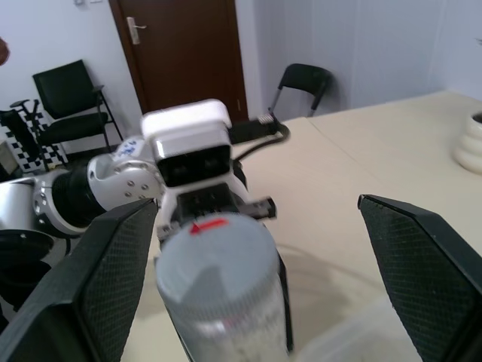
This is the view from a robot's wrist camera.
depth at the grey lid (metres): 0.11
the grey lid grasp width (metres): 0.05
